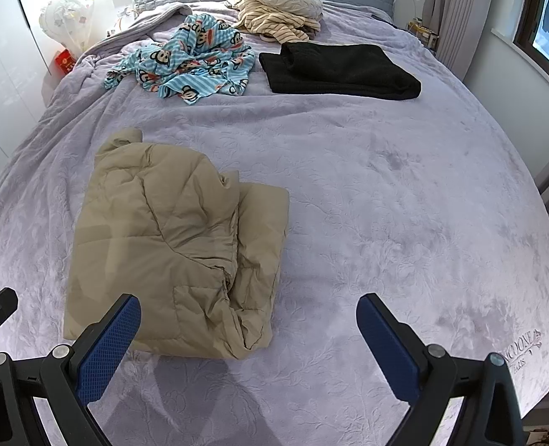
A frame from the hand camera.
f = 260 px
how far apart the folded black garment at column 338, row 68 and the blue monkey-print garment at column 188, row 60
(Unit: centimetres)
Answer: 45.0 cm
Distance from the spot at column 365, row 429 to the spot at column 373, row 204 in centimetres?
Answer: 36.8 cm
Determine whether the folded black garment at column 338, row 68 is positioned at a distance of less than 30 cm from the camera. Answer yes or no.
Answer: No
For the spot at column 213, row 205 and the blue monkey-print garment at column 188, row 60, whose distance to the camera is larger?
Answer: The blue monkey-print garment at column 188, row 60
Tell me whether the spot at column 87, row 104 is closer to the camera than the spot at column 232, row 240. Answer yes or no.
Answer: No
Hey, which is nearer the camera, the spot at column 373, row 204 or the spot at column 365, row 429?
Answer: The spot at column 365, row 429
Is it the spot at column 399, row 121 or the spot at column 291, row 380 that's farther from the camera?
Answer: The spot at column 399, row 121
